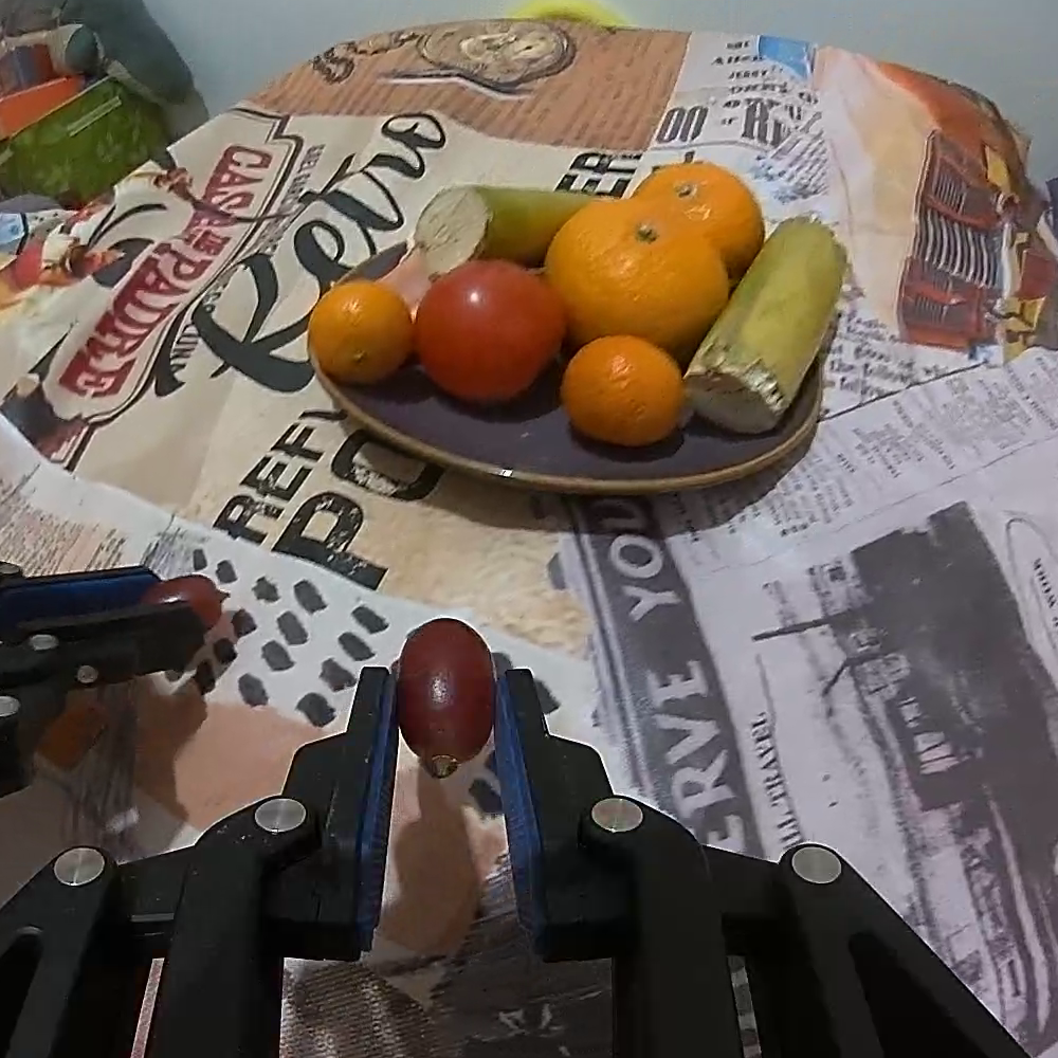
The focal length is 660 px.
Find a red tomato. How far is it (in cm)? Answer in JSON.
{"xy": [489, 326], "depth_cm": 19.3}
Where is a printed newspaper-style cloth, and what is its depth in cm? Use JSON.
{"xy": [960, 651], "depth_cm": 14.2}
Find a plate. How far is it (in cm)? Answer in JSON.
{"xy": [524, 440], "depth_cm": 20.3}
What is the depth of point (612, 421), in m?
0.182
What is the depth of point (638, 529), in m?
0.187
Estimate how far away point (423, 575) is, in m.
0.189
